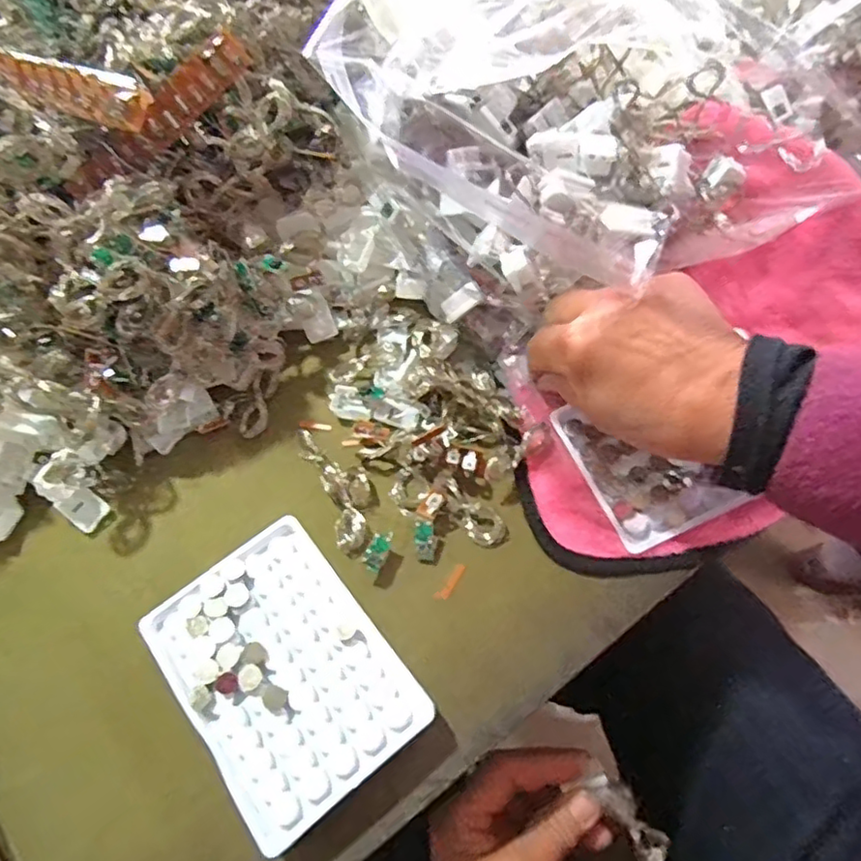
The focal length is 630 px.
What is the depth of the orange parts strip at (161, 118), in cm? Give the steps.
Endpoints: (78, 200), (240, 39)
True size ≈ 12.8 cm
Size in the image = √((240 - 78)² + (200 - 39)²) = 228 px
Depth = focal length × true size / size in the image = 630 × 12.8 / 228 = 35.4 cm
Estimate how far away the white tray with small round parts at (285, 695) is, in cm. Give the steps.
Endpoints: (199, 576), (358, 787)
True size ≈ 13.4 cm
Size in the image = √((358 - 199)² + (787 - 576)²) = 264 px
Depth = focal length × true size / size in the image = 630 × 13.4 / 264 = 32.0 cm
